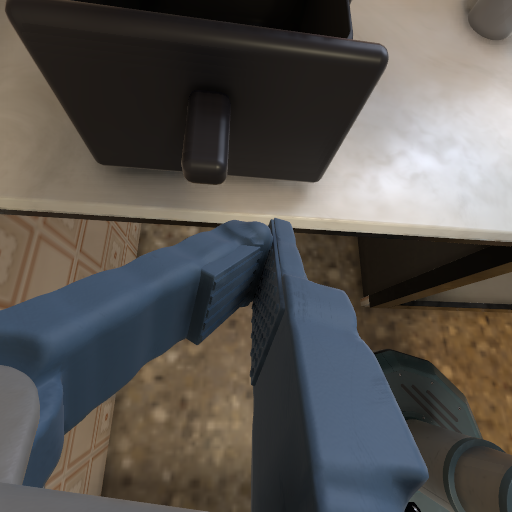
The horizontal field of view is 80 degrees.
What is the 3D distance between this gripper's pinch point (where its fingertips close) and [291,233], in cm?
2.4

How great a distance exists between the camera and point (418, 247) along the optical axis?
863mm

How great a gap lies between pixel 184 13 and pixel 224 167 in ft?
1.033

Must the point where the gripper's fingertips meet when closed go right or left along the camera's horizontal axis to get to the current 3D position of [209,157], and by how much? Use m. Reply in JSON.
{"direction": "left", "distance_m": 0.033}

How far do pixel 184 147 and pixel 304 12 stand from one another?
30.2cm

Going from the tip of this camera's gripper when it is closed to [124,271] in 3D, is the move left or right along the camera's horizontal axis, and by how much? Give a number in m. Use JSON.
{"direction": "left", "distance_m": 0.035}

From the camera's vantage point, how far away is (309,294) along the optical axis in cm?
8.3

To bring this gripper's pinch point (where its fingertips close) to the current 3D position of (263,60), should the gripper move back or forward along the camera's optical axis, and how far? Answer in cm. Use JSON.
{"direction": "forward", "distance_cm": 6.0}

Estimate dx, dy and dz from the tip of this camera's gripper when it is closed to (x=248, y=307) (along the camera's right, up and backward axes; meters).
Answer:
(-0.030, -0.194, -0.968)

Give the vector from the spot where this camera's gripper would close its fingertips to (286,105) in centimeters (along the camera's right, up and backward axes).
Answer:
(2.2, 11.5, -9.6)

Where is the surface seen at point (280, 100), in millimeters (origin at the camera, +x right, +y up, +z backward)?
(19, 121, -236)

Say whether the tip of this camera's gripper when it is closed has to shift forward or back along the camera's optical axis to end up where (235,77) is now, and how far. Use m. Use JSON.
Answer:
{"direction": "forward", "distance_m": 0.073}

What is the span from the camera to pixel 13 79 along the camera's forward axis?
36.3 cm

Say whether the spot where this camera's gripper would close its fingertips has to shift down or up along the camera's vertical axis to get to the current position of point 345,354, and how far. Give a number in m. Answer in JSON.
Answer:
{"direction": "down", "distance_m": 0.026}

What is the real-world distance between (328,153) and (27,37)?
0.243 meters

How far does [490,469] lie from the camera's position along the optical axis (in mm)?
550

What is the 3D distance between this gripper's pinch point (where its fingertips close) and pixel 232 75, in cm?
14.5

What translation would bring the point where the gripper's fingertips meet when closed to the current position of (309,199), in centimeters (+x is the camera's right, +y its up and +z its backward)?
(6.2, 6.3, -21.6)

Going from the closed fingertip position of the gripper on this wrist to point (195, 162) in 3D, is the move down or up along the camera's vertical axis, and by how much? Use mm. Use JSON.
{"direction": "up", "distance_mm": 58}

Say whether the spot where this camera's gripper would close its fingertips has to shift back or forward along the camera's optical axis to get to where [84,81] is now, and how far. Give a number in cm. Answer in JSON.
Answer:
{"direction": "forward", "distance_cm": 7.8}
